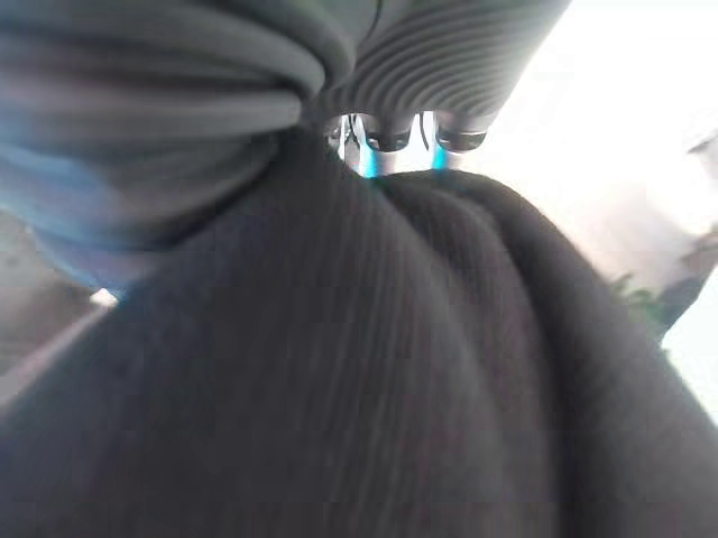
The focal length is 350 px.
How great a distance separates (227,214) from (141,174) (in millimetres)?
16

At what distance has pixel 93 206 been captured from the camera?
69 millimetres

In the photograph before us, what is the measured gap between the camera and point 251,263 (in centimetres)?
6.5

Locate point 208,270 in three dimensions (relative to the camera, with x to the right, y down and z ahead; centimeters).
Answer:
(-2.4, -0.3, 6.4)

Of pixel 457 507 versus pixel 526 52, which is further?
pixel 526 52

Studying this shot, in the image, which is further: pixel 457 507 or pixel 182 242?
pixel 182 242

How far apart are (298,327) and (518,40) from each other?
0.288ft

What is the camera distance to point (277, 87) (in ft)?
0.228

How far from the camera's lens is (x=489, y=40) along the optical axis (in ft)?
0.276

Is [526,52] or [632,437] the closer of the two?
[632,437]

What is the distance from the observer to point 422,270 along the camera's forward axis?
0.071 m

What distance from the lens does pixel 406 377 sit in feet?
0.192

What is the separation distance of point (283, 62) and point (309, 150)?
0.065 ft

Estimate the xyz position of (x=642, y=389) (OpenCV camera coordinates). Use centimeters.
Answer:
(5.8, 2.0, 6.8)

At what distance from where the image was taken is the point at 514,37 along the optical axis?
8.4cm

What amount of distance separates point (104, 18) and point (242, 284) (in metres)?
0.043

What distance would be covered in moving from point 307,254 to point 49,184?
5.1 cm

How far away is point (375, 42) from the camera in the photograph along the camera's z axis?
0.080 meters

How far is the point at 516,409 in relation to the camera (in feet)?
0.216

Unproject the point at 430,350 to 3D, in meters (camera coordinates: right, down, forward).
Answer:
(0.015, 0.011, 0.062)
